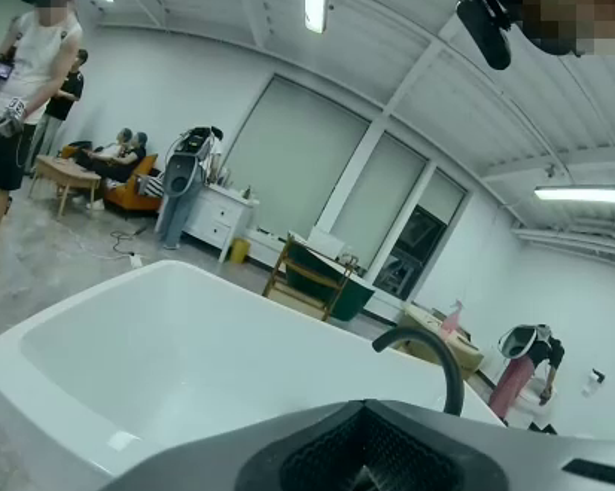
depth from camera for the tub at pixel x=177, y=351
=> 0.788 metres.
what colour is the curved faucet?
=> the curved faucet is black.
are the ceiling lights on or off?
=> the ceiling lights are on.
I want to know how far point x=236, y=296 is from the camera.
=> 0.838 metres.
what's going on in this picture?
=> it's a tilted wide-angle view of a bright room set up with bathroom pieces, with several people standing, sitting or bending over around it.
